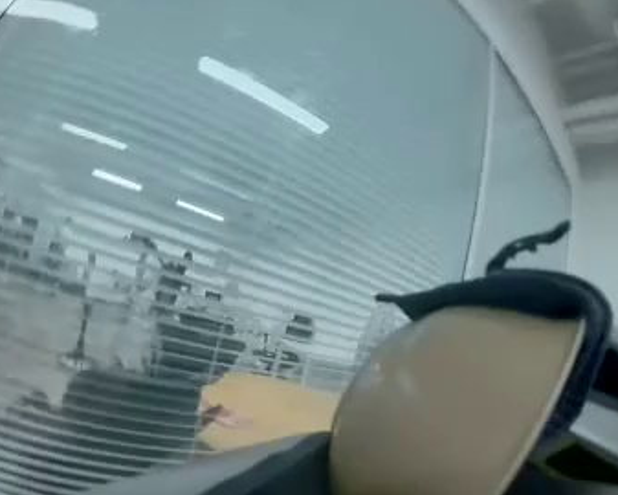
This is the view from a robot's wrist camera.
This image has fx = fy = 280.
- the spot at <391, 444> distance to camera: 0.074m
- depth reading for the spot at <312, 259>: 0.481m
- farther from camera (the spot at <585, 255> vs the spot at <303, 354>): The spot at <585, 255>
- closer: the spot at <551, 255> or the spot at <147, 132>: The spot at <147, 132>
